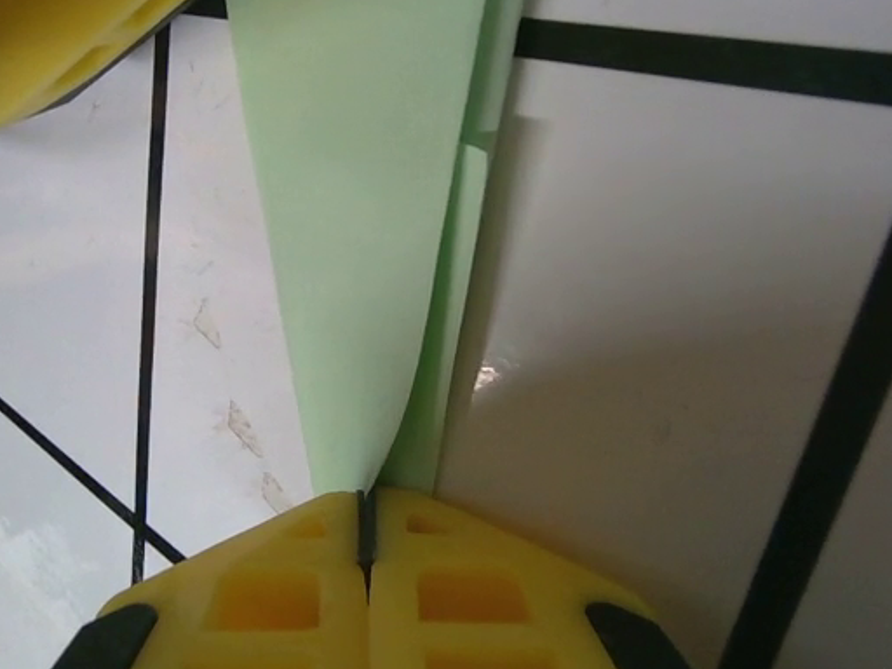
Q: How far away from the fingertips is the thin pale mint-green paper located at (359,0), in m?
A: 0.068
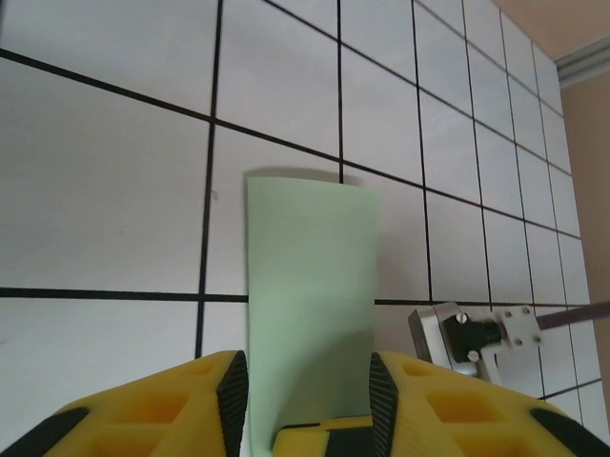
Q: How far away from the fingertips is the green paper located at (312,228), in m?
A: 0.158
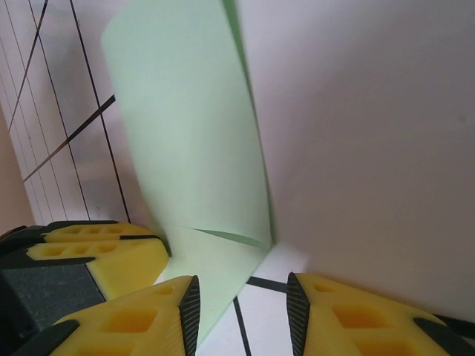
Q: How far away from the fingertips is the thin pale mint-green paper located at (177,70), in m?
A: 0.090
